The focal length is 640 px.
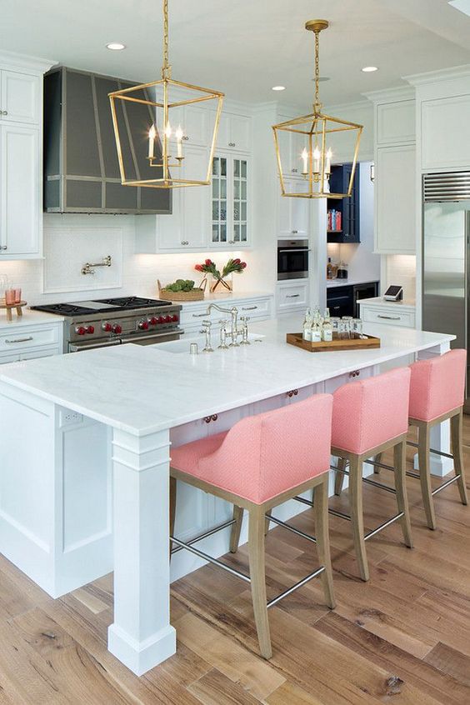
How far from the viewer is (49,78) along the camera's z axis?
5.02 meters

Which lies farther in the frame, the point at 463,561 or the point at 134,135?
the point at 134,135

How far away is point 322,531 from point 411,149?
13.9ft

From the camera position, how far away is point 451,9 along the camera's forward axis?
303cm

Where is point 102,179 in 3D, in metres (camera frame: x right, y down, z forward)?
(-1.06, -1.38, 5.10)

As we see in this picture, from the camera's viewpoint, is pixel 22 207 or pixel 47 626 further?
pixel 22 207

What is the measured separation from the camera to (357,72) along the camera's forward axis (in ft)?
16.8

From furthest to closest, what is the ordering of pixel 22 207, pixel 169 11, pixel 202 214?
pixel 202 214, pixel 22 207, pixel 169 11

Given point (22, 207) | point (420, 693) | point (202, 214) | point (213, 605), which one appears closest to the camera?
point (420, 693)

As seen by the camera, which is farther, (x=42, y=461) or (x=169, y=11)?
(x=169, y=11)

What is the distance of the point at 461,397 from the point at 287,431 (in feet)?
5.41

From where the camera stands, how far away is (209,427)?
292 cm

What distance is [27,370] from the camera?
113 inches

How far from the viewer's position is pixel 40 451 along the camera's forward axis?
2697 mm

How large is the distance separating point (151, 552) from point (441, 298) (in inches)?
154

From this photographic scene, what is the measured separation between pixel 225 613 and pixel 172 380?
98 cm

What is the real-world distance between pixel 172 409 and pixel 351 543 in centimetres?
140

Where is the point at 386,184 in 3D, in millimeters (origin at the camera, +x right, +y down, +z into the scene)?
(1406, -1561, 5934)

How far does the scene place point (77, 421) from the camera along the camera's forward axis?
2.64 metres

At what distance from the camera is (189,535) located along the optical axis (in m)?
2.91

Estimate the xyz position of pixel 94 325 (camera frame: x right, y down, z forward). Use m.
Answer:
(-1.09, -0.21, 4.94)

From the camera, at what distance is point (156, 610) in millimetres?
2273

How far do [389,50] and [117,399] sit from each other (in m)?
3.53
